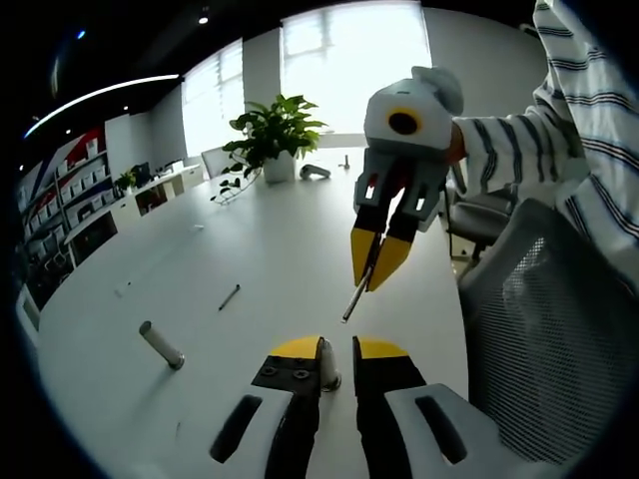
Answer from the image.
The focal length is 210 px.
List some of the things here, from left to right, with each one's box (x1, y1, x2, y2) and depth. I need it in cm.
white cabinet: [182, 165, 204, 191], 243.9 cm
green potted plant: [220, 95, 325, 194], 69.2 cm

